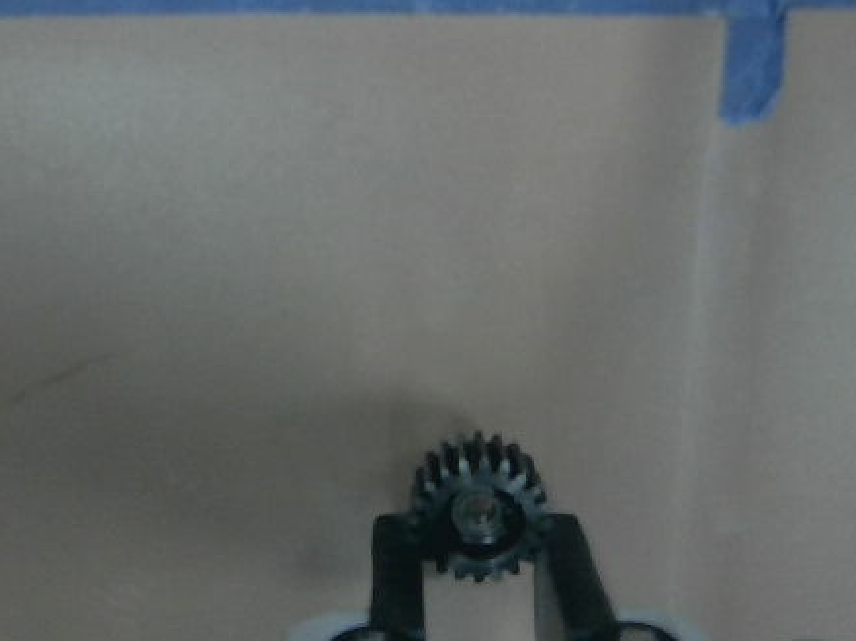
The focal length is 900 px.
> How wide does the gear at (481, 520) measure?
Best guess: 2.2 cm.
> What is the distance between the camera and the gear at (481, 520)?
It's 15.0 cm away.
